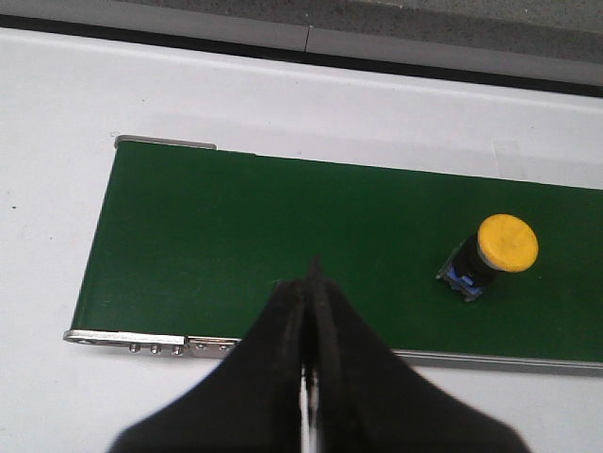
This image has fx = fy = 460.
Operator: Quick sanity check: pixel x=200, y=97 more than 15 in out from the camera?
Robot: yes
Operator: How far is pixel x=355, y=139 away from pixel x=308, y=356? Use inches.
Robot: 15.7 in
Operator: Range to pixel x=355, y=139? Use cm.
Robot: 48.6 cm
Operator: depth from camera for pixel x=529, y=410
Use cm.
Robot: 38.9 cm
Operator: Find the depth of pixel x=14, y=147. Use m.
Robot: 0.429 m
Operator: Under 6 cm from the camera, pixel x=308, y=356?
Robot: no
